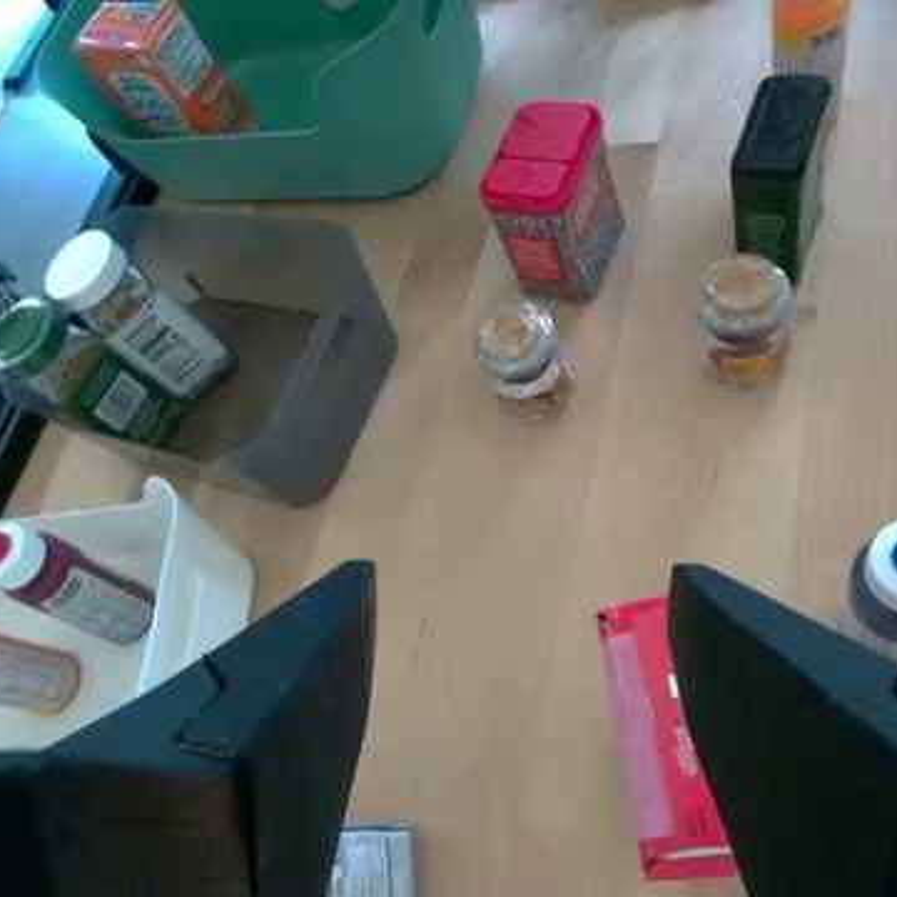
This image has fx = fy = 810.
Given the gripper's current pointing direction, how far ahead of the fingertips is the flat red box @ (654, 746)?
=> 8.1 cm
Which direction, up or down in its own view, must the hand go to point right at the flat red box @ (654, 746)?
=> Down
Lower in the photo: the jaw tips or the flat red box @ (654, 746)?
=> The flat red box @ (654, 746)
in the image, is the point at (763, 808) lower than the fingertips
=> Yes
